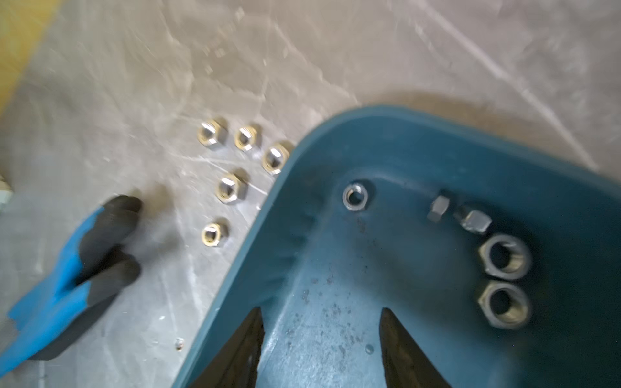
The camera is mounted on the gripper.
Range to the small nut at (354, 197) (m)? 0.166 m
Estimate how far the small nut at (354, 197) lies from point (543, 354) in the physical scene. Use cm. 13.3 cm
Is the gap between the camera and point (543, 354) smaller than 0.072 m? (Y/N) N
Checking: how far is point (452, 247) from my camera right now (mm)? 144 mm
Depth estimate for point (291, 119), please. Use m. 0.200 m
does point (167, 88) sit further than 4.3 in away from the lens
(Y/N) Y
